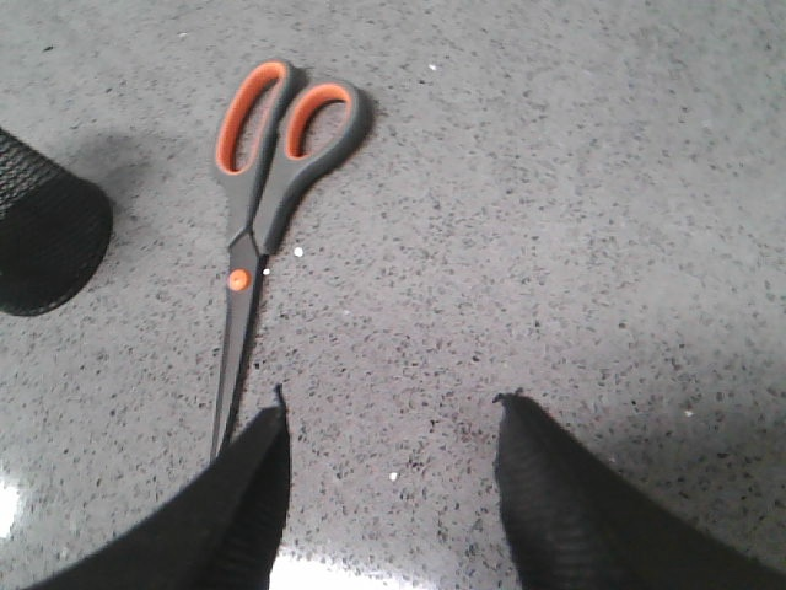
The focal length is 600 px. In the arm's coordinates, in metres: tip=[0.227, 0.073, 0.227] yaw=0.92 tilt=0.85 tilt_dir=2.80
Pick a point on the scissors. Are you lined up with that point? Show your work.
Scissors: pixel (265, 189)
Going straight down, the gripper lands at: (508, 495)
Offset right in the picture ≈ -0.095 m
Offset up in the picture ≈ 0.141 m
Picture right, in the arm's axes = (cos(yaw), sin(yaw)) = (cos(0.92), sin(0.92)) = (0.606, 0.796)
Picture up, in the arm's axes = (-sin(yaw), cos(yaw)) = (-0.796, 0.606)
Move = offset right × picture right + offset up × picture up = -0.095 × (0.606, 0.796) + 0.141 × (-0.796, 0.606) = (-0.170, 0.010) m
New position = tip + move = (0.227, 0.073) + (-0.170, 0.010) = (0.057, 0.083) m
Distance to move = √((-0.170)² + 0.010²) = 0.170 m
Lined up (within 0.02 m)? 0.170 ≥ 0.02, so no
